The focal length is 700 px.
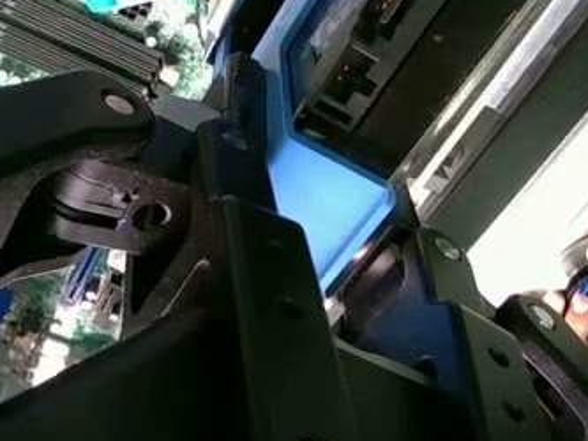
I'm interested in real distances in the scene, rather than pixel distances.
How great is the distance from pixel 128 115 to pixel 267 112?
4.5cm

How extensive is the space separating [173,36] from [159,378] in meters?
0.29

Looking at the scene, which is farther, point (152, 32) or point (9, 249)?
point (152, 32)

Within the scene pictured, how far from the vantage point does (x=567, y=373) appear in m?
0.12

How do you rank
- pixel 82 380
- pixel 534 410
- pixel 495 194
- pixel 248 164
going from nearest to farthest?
pixel 82 380 < pixel 534 410 < pixel 248 164 < pixel 495 194

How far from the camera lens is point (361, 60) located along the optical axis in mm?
136

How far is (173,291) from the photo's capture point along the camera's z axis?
0.10 m

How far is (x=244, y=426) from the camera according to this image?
2.69 inches

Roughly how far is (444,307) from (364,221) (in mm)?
36

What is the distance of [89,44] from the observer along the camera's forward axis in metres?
0.33

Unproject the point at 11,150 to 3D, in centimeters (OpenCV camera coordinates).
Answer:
(-3.5, -0.9, 8.5)

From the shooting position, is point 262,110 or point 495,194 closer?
point 262,110

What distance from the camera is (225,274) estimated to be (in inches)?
3.42

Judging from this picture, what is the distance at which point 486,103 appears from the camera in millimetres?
207

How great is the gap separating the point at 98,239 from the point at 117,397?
0.148ft

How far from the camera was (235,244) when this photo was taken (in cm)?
8.9

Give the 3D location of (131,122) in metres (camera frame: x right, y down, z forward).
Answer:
(-0.025, -0.015, 0.105)

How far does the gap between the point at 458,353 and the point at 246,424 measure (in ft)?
0.13

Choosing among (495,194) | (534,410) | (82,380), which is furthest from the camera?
(495,194)

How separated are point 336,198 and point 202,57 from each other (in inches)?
8.99

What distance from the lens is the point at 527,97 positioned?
198mm

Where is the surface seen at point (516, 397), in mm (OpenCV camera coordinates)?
(28, 23, 93)

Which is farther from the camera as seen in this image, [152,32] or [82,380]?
[152,32]
